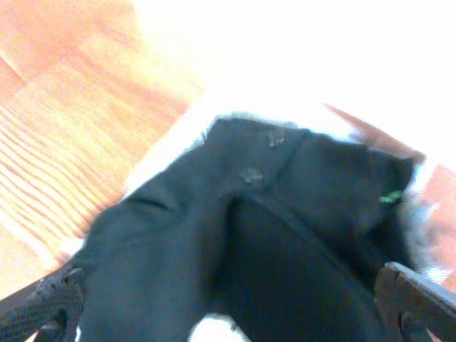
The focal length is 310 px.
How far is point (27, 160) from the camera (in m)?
0.373
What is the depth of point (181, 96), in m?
0.413
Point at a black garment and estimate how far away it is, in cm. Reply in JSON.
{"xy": [256, 236], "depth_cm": 16.5}
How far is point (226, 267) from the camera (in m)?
0.164
